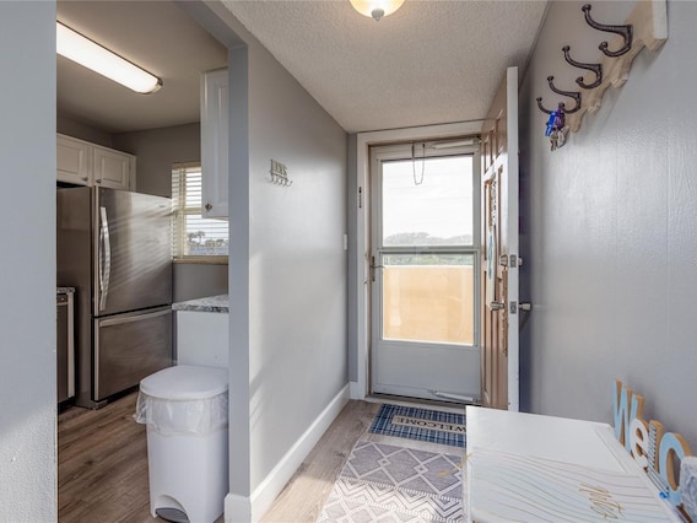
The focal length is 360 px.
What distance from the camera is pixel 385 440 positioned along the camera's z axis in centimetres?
237

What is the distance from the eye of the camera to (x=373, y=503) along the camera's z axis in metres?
1.76

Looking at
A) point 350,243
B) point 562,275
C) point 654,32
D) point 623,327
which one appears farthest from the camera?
point 350,243

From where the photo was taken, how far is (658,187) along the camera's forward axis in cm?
70

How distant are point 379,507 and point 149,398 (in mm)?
1184

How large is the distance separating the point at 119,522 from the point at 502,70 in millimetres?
2867

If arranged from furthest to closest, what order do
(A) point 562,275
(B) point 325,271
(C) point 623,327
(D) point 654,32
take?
(B) point 325,271 → (A) point 562,275 → (C) point 623,327 → (D) point 654,32

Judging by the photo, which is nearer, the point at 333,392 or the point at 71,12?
the point at 71,12

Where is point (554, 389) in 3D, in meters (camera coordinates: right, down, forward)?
(0.79, 0.49, 1.42)

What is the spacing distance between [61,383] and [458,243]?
3.21 m

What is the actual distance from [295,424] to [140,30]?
225 centimetres

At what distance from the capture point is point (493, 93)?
7.29 ft

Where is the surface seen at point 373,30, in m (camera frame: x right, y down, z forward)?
(0.11, -0.99, 1.57)

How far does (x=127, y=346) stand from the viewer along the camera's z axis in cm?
297

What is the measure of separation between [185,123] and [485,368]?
317cm

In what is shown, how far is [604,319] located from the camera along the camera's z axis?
0.96m

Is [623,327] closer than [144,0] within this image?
Yes

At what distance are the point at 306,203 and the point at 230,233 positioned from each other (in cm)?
68

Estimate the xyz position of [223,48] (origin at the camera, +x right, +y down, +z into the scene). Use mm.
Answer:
(-722, -1233, 2097)

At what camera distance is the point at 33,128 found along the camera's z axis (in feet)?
2.27

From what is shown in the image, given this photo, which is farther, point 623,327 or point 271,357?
point 271,357

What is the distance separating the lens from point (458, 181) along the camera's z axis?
291cm

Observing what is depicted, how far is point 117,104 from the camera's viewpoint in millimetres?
2801
